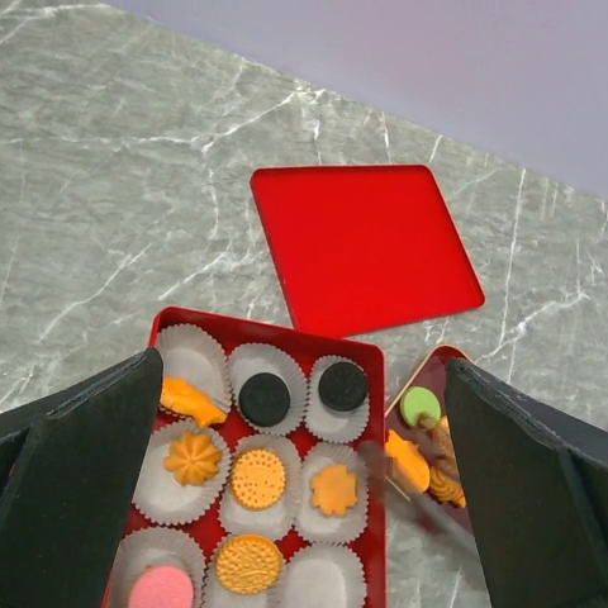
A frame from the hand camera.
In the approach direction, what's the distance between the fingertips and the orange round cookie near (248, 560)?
0.7 centimetres
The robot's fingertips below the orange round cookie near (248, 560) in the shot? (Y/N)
N
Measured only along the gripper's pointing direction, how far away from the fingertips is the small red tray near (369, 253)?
32.2 centimetres
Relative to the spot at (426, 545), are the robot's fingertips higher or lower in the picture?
higher
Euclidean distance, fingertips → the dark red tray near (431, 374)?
40.0 centimetres
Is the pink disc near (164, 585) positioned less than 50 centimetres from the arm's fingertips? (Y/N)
Y
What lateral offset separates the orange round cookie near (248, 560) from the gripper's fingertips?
4.8 centimetres to the left
